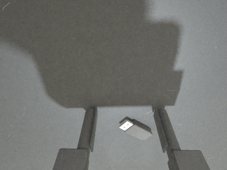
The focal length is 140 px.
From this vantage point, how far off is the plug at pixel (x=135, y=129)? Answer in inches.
6.4 in.

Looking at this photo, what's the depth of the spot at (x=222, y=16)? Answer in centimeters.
10.1 cm.

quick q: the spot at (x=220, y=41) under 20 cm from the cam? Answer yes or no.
Yes.

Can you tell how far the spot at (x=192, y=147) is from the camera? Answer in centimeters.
20.3 cm.

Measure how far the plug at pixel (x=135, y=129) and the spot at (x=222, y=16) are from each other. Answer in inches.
5.0 in.

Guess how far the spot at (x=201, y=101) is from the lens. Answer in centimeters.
14.9 cm.

